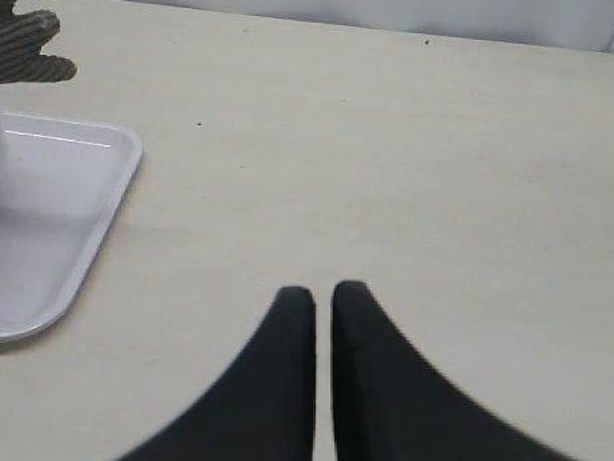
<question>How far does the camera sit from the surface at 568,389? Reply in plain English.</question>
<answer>Looking through the camera, the surface at 568,389 is about 0.351 meters away.</answer>
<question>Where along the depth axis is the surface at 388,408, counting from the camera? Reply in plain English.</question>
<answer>Along the camera's viewing axis, the surface at 388,408 is 0.076 meters out.</answer>
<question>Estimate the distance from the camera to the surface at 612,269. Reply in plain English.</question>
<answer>Relative to the camera, the surface at 612,269 sits at a depth of 0.430 meters.</answer>
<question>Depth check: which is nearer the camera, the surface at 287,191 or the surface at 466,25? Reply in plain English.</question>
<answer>The surface at 287,191 and the surface at 466,25 differ in depth, and the closer of them is the surface at 287,191.</answer>
